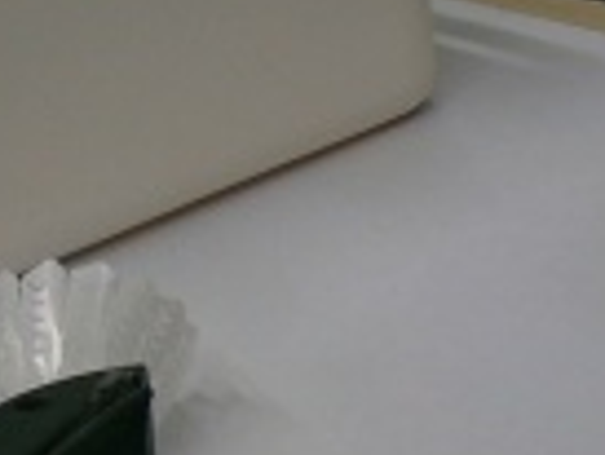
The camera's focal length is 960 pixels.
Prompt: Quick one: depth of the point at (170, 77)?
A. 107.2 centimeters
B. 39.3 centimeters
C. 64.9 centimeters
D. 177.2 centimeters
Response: B

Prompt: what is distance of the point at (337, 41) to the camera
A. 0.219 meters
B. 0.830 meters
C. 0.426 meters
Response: C

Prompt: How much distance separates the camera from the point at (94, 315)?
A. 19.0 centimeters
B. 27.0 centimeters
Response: B

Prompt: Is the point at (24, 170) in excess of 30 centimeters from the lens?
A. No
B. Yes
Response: B

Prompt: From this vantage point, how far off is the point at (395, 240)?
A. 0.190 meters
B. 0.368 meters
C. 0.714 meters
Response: B

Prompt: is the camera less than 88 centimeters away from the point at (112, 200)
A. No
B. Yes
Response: B

